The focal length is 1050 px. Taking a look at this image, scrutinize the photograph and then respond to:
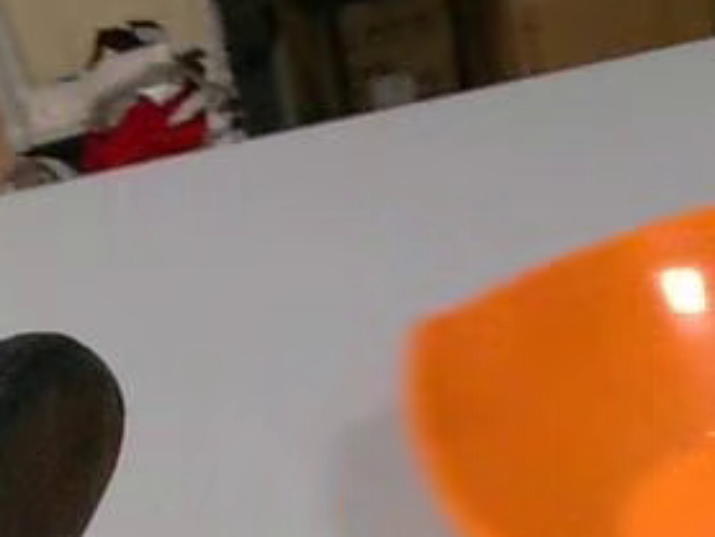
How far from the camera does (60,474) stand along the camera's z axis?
0.288 ft

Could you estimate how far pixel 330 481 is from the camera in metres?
0.328

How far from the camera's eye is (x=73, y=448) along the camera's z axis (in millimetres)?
91

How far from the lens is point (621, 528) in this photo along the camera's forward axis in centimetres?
27.8

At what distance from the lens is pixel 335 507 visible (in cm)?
31.7

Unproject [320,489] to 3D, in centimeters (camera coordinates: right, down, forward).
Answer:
(-1.2, 6.9, 32.5)

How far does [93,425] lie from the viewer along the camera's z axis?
97 mm

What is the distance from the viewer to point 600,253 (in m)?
0.318

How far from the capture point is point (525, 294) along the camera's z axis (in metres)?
0.305

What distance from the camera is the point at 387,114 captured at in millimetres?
620
